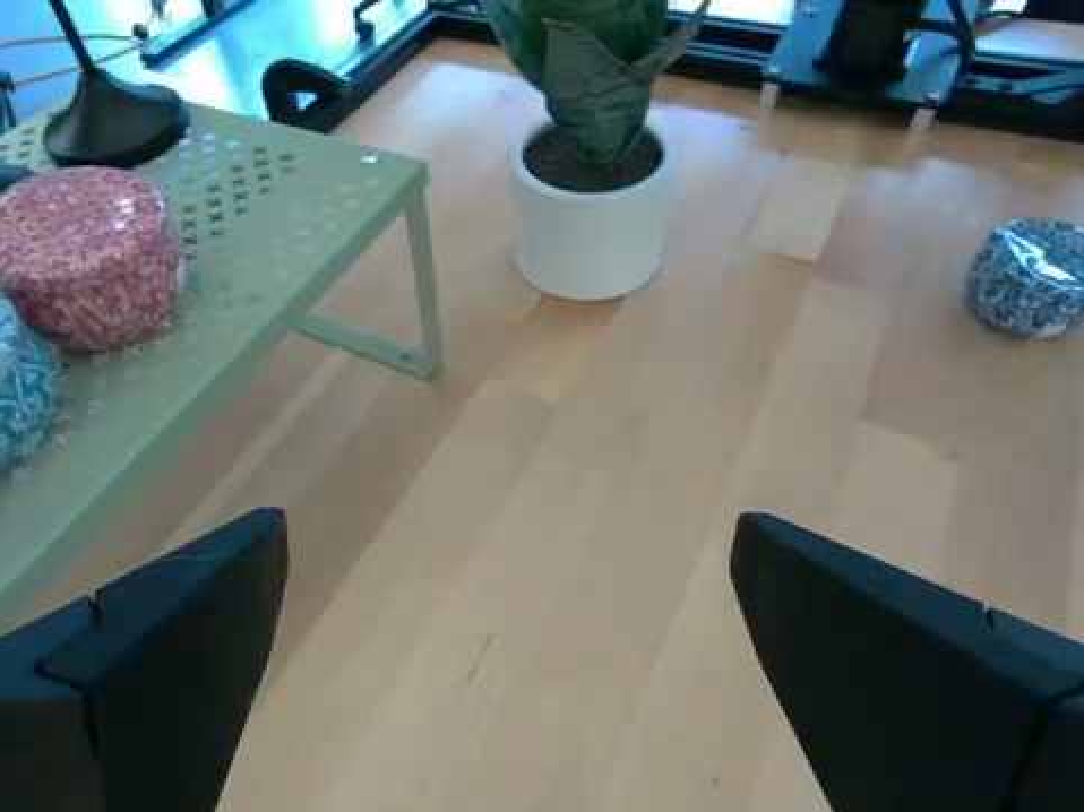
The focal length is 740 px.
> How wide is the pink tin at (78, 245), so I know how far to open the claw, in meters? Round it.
0.06 m
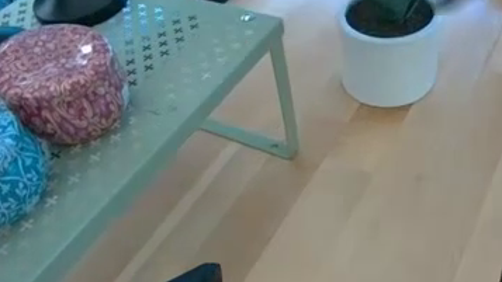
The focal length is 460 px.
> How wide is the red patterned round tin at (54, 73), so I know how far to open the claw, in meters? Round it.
0.06 m
